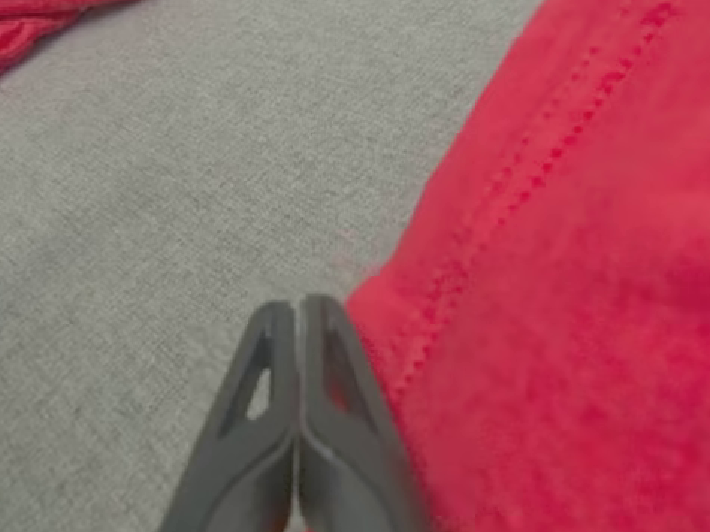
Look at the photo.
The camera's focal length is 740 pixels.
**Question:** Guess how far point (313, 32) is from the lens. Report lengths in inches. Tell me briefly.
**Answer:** Point (313, 32) sits 9.0in from the camera.

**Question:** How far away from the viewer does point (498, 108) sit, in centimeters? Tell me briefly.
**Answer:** In camera coordinates, point (498, 108) has a depth of 10.6cm.

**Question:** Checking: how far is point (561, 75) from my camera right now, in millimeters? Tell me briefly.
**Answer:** From the lens, point (561, 75) is about 104mm away.

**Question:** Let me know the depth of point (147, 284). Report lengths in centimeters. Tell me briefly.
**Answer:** The distance from the camera to point (147, 284) is 16.7cm.

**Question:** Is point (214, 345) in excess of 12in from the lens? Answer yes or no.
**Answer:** No.

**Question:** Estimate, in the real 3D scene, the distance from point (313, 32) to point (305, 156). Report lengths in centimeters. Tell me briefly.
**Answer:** Between point (313, 32) and point (305, 156), the distance is 6.5cm.

